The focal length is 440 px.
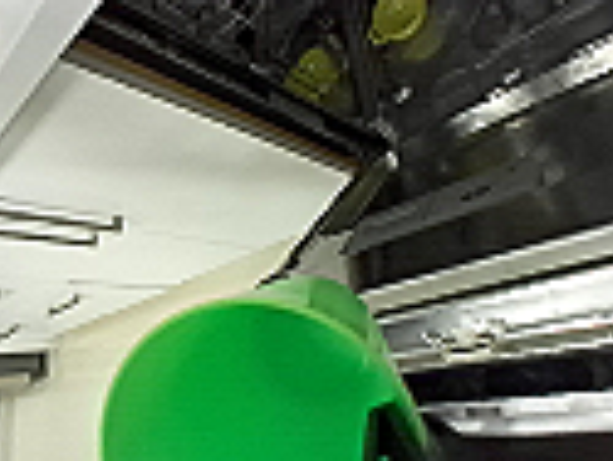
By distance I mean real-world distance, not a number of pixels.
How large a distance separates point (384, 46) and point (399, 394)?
39.82 inches

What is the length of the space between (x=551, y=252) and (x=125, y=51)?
1.777 feet

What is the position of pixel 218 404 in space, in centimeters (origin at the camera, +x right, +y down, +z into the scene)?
(-3.4, 6.7, 17.3)

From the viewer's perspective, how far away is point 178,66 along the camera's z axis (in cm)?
61.7

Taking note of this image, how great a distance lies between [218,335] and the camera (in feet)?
0.553

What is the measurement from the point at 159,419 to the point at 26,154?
28.22 inches

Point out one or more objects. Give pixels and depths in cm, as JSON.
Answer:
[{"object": "bright green bowl", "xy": [237, 380], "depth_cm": 17.9}]

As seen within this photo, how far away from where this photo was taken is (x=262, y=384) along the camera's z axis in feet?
0.604

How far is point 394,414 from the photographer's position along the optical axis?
12.9 cm

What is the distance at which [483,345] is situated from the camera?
0.297 meters

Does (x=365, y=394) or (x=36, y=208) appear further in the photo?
(x=36, y=208)

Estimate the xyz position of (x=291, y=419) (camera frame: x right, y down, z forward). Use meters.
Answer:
(-0.006, 0.077, 0.181)

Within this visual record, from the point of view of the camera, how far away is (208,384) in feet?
0.565

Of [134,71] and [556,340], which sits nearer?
[556,340]

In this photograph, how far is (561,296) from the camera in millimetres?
262

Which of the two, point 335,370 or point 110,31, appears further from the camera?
point 110,31

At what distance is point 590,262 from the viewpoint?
253mm
